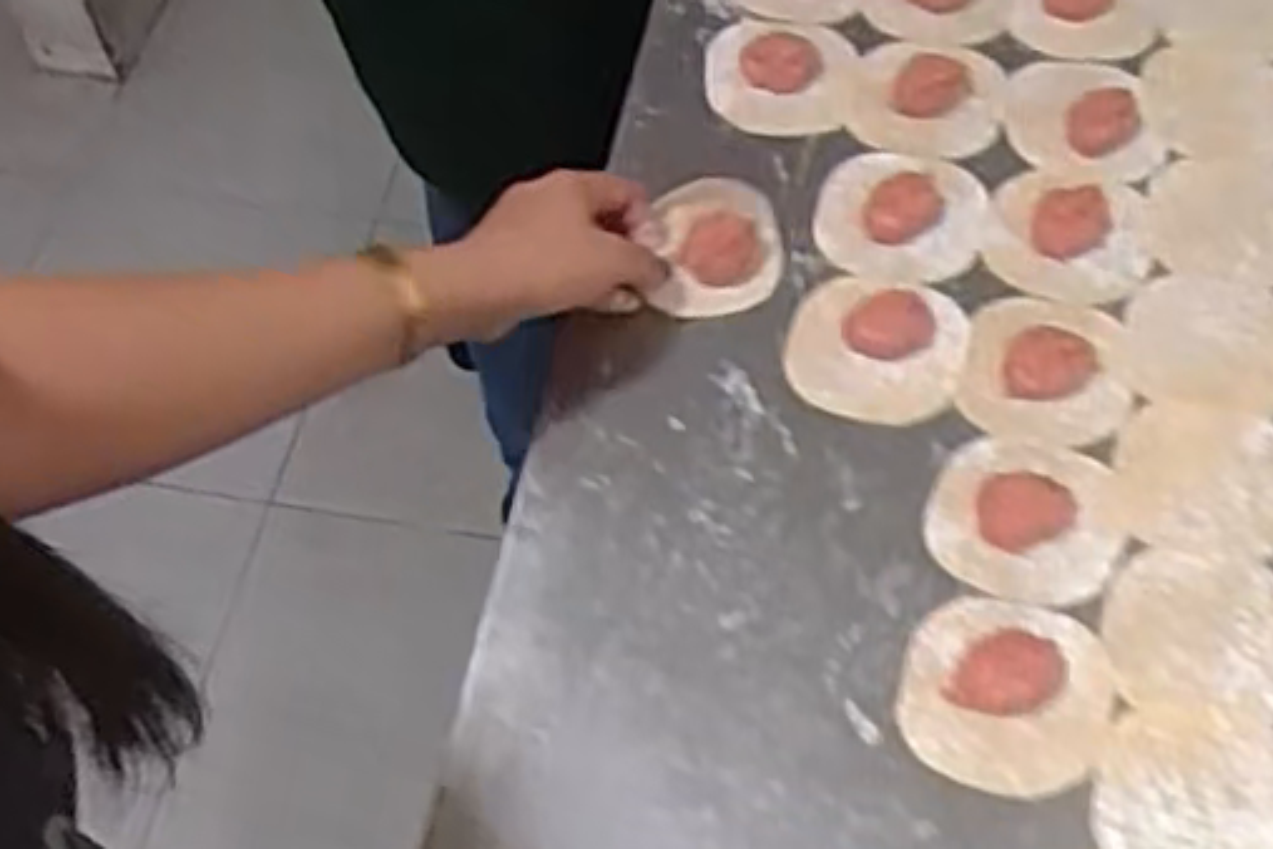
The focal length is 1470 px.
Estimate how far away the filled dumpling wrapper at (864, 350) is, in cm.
68.7
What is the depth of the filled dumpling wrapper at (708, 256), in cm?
69.5
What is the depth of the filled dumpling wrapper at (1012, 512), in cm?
63.7
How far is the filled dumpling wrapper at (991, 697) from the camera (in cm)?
59.0
